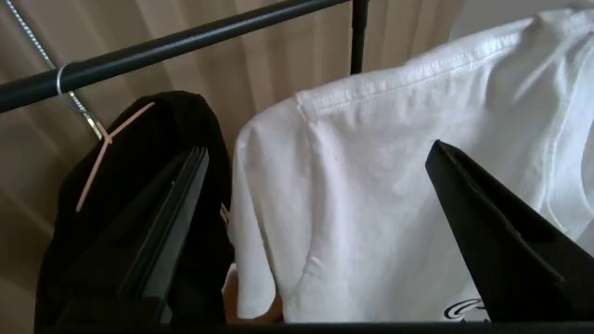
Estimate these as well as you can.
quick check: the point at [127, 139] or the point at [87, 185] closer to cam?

the point at [87, 185]

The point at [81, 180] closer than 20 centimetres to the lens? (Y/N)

N

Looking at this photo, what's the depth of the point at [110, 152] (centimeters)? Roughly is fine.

36 centimetres

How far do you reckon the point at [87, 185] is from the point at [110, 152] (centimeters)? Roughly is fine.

5 centimetres

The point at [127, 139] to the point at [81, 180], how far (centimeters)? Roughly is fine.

9 centimetres

